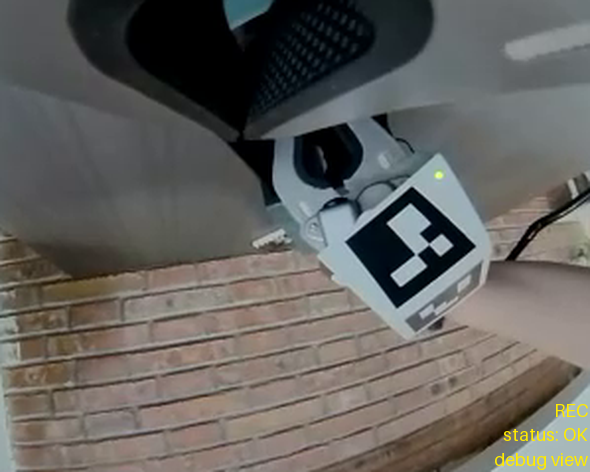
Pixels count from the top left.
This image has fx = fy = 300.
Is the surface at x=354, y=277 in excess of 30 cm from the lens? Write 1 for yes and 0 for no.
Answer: 0
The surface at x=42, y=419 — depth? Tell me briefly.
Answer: 39 cm from the camera.
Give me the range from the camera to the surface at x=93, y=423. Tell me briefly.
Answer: 43 cm from the camera.
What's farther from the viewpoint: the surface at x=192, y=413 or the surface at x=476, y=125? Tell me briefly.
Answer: Farther: the surface at x=192, y=413
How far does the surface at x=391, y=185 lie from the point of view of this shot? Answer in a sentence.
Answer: The depth is 20 cm.
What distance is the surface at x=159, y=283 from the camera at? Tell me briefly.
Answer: About 58 cm.
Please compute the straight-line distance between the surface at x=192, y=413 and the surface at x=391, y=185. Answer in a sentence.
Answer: It's about 57 cm.
